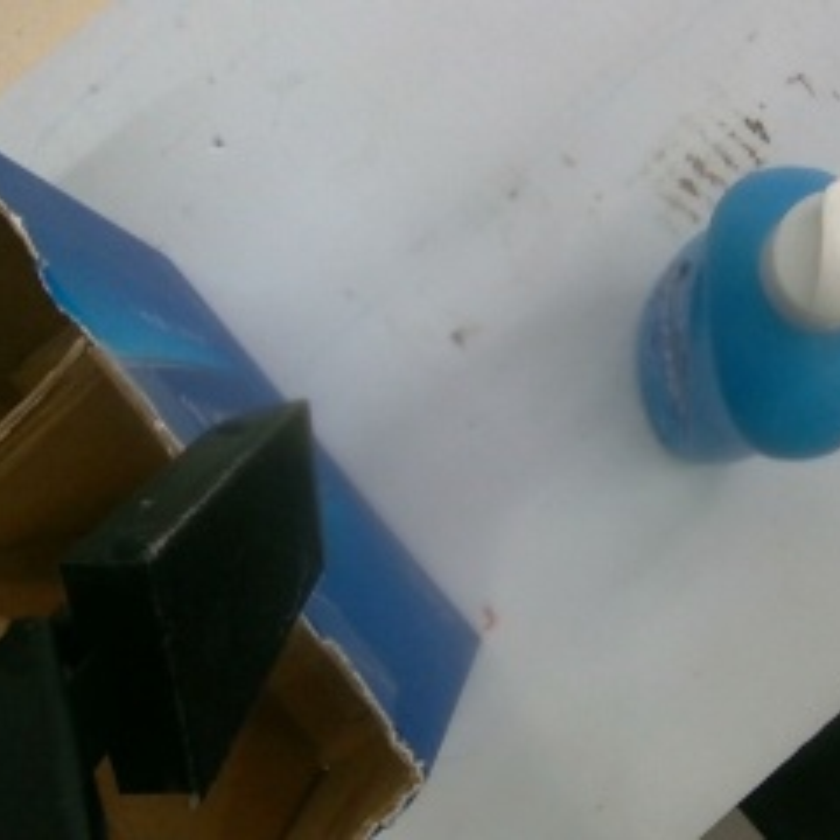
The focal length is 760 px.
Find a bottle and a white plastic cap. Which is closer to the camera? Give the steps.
Bottle: pixel (768, 316), depth ≈ 19.6 cm
White plastic cap: pixel (834, 253), depth ≈ 17.5 cm
Comparison: 17.5 < 19.6
Closer to the camera: white plastic cap
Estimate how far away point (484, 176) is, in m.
0.373
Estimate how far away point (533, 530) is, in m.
0.363
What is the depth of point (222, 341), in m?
0.338
